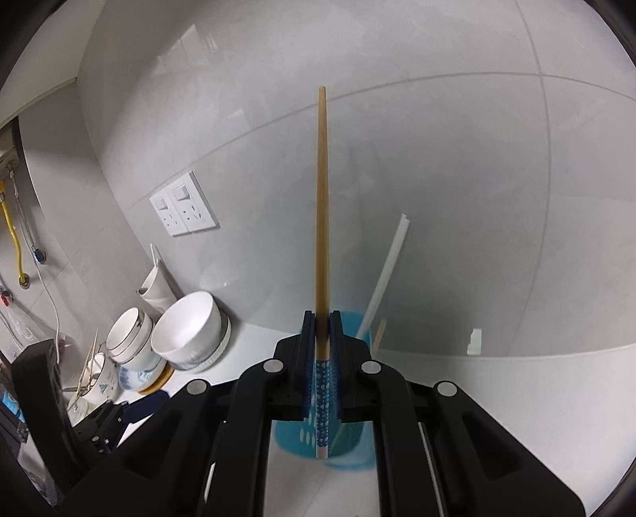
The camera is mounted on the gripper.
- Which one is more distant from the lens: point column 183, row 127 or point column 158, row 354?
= point column 158, row 354
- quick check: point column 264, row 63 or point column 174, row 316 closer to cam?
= point column 264, row 63
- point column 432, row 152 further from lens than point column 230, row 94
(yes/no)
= no
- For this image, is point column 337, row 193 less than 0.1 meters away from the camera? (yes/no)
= no
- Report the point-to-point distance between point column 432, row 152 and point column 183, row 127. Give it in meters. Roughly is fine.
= 0.28
